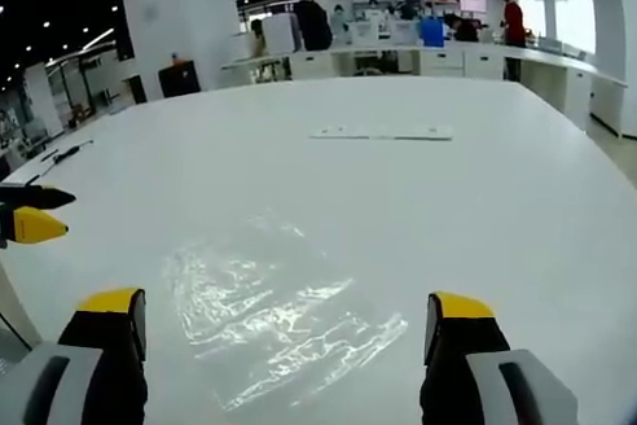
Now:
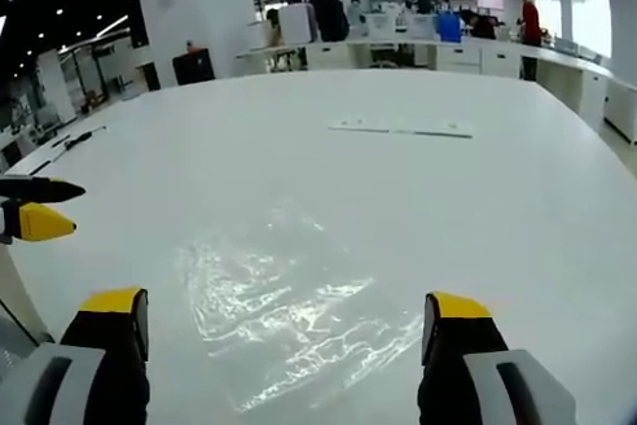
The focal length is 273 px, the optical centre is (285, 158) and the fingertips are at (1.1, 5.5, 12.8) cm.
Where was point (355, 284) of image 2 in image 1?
[334, 286]
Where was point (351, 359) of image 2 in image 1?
[331, 357]
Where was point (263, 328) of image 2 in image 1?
[246, 330]
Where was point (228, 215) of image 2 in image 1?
[212, 224]
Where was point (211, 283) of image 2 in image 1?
[196, 288]
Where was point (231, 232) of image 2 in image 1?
[215, 240]
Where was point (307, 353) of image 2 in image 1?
[289, 352]
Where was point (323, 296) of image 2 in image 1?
[303, 298]
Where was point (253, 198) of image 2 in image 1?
[236, 207]
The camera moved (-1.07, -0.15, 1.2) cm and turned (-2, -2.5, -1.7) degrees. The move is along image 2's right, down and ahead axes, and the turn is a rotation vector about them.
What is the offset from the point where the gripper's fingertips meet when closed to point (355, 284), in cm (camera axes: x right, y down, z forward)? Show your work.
Same point in image 1: (334, 286)
Lens distortion: too large to triangulate
Depth ≈ 23.0 cm
Right of the camera ≈ 6.5 cm
Down from the camera ≈ 11.8 cm
Offset = (right, down, depth) - fingertips = (6.5, 11.8, 23.0) - (1.1, 5.5, 12.8) = (5.4, 6.3, 10.2) cm
Between the fingers? no
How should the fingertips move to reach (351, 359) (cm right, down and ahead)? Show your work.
Same point in image 1: (331, 357)
Lens distortion: too large to triangulate
Depth ≈ 16.5 cm
Right of the camera ≈ 5.1 cm
Down from the camera ≈ 15.6 cm
Offset = (right, down, depth) - fingertips = (5.1, 15.6, 16.5) - (1.1, 5.5, 12.8) = (4.0, 10.1, 3.7) cm
Between the fingers? no
